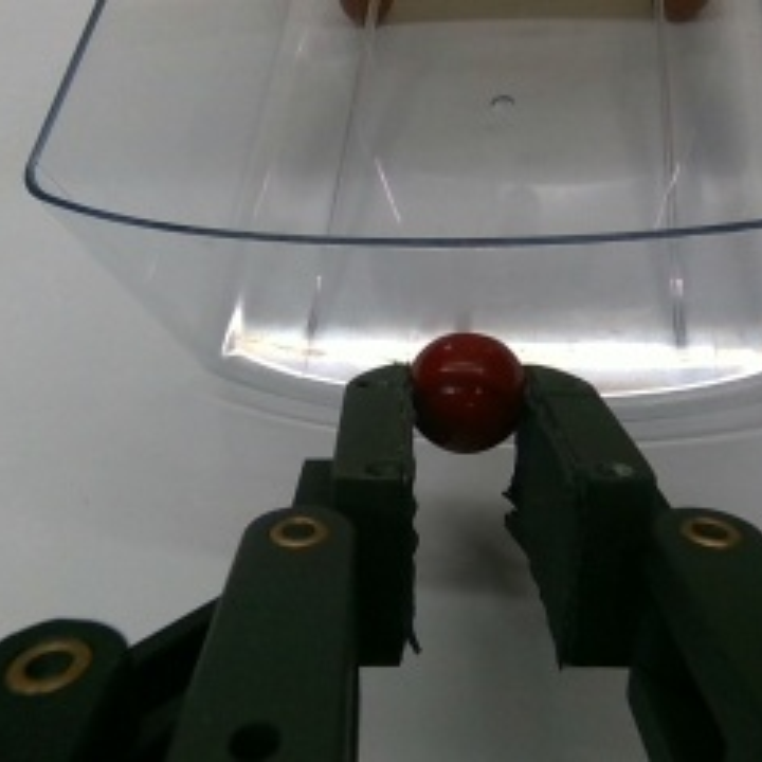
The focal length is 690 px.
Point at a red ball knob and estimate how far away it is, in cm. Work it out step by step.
Location: (468, 376)
Endpoints: (466, 334), (466, 452)
Span in the image = 452 - 334 = 118 px
True span ≈ 1.8 cm
Distance = focal length × true span / span in the image = 690 × 1.8 / 118 = 10.5 cm
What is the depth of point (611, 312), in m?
0.142
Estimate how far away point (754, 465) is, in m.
0.121
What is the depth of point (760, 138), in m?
0.166
